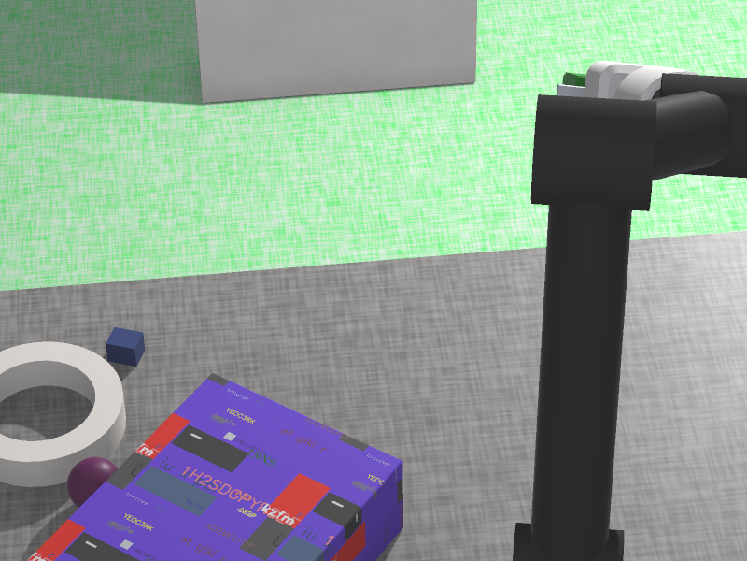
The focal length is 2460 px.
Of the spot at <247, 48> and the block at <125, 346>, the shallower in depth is the block at <125, 346>.
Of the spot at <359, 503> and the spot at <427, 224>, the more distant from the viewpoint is the spot at <427, 224>.
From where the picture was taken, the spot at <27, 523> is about 1.59 meters away.
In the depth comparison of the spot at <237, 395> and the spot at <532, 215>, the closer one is the spot at <237, 395>.
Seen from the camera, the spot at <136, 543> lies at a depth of 1.49 meters.
